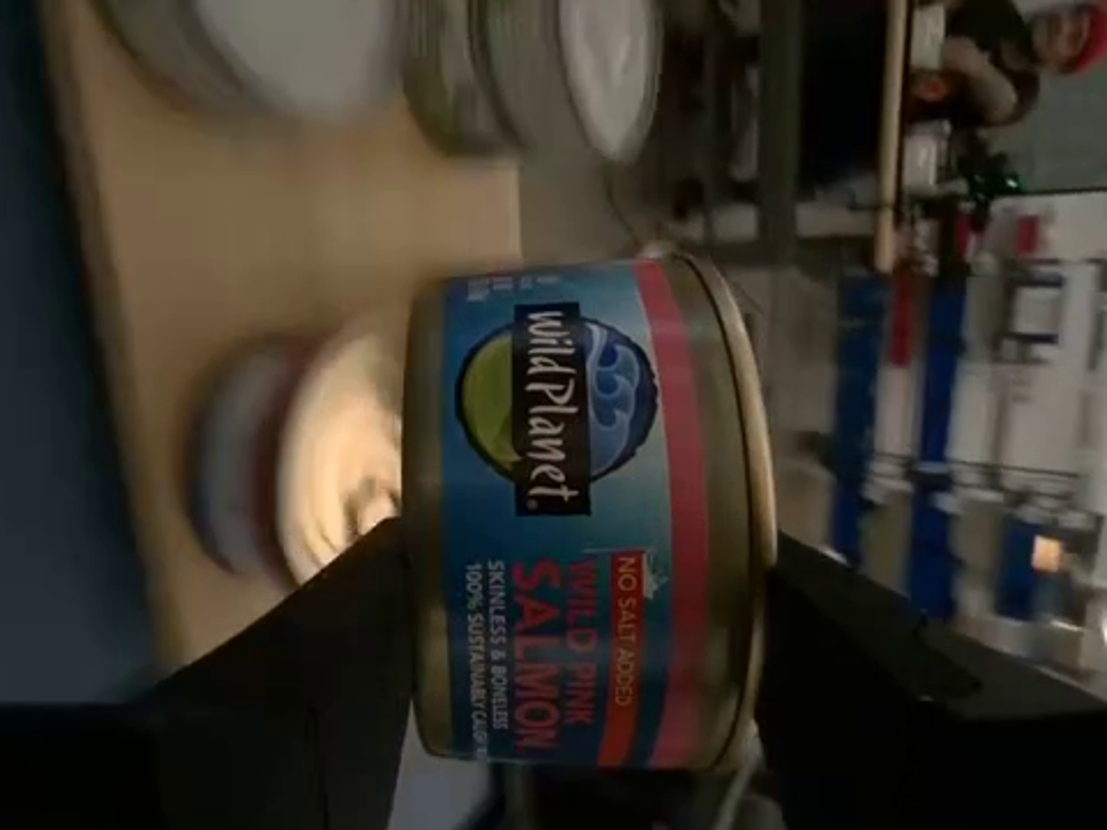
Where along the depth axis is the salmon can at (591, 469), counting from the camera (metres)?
0.090m
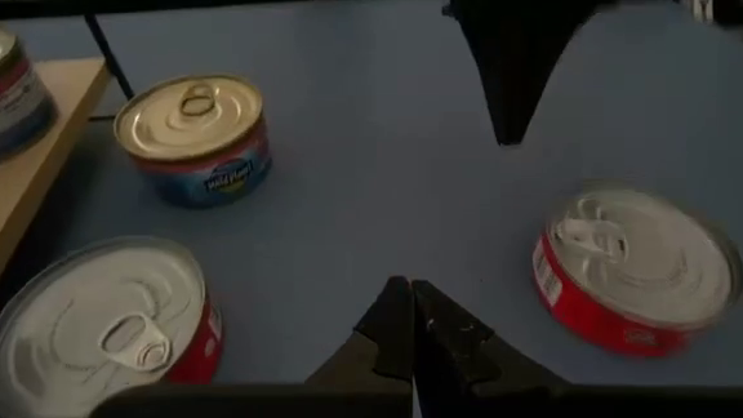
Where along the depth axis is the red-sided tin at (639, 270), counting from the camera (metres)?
0.189m
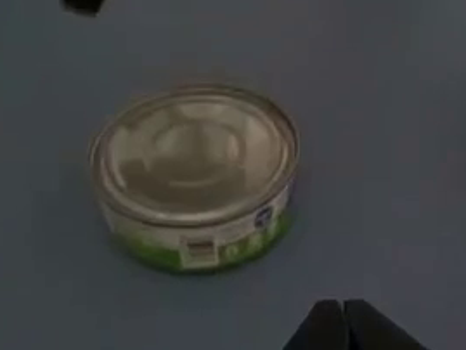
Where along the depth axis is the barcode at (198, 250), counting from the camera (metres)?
0.218m
